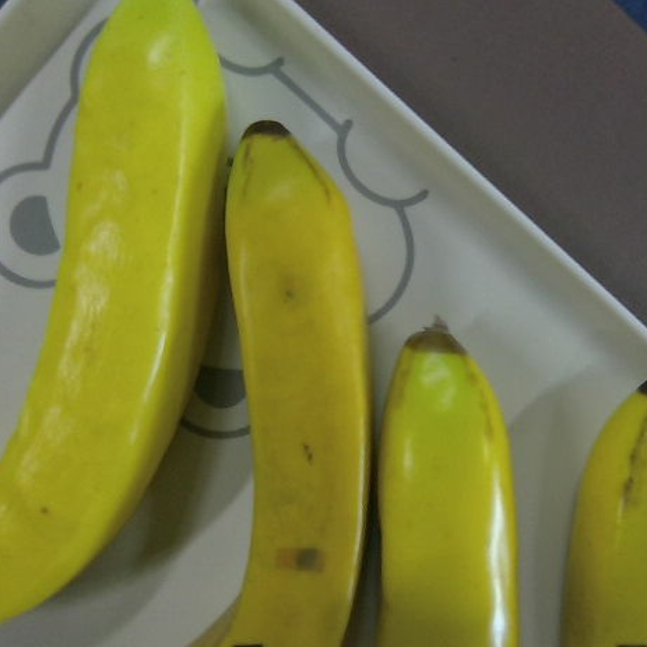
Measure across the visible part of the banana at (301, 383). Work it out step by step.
True size ≈ 3.1 cm
Opposite edges: (245, 383), (370, 385)
Size in pixels = √((370 - 245)² + (385 - 383)²) = 125 px
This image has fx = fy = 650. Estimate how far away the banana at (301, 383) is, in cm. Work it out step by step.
Depth = focal length · true size / size in pixels = 650 · 3.1 / 125 = 16.1 cm
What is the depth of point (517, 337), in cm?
19.2
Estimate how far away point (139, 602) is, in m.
0.195
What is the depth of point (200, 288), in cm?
16.7
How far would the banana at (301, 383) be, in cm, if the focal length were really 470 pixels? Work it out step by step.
Depth = focal length · true size / size in pixels = 470 · 3.1 / 125 = 11.7 cm
